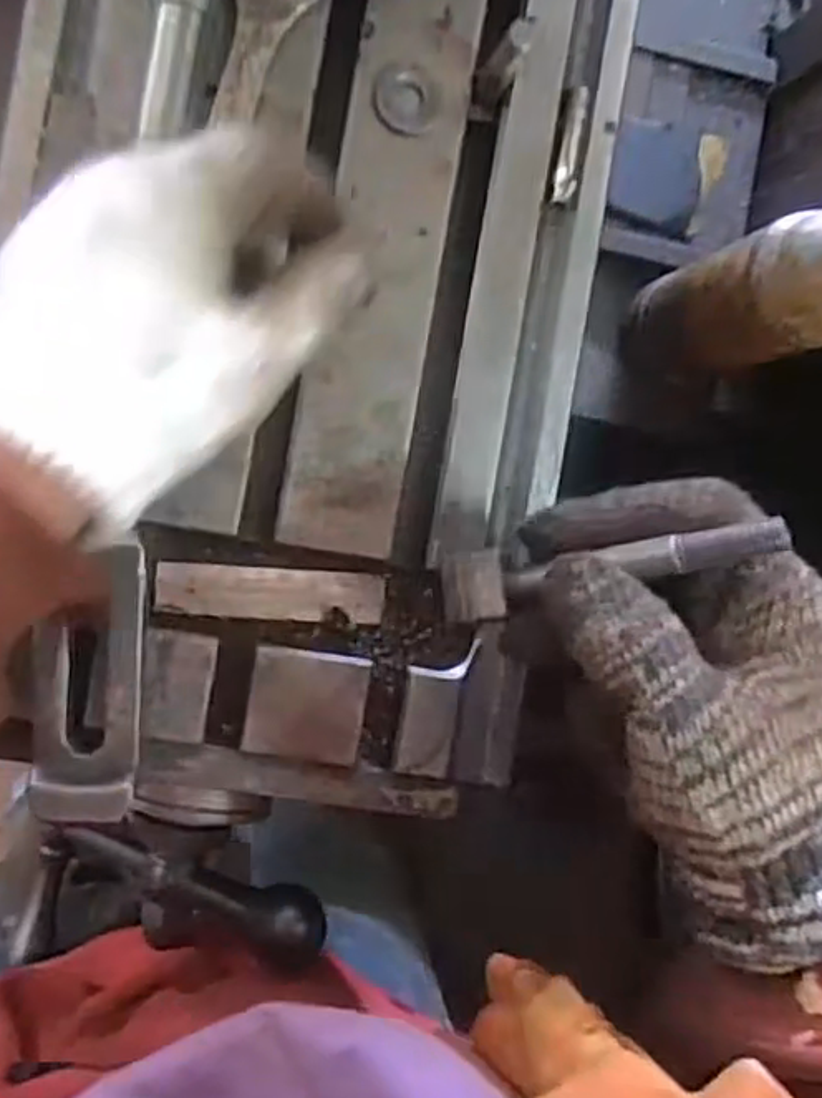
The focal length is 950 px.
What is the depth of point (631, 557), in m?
0.301
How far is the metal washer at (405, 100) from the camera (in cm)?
39.5
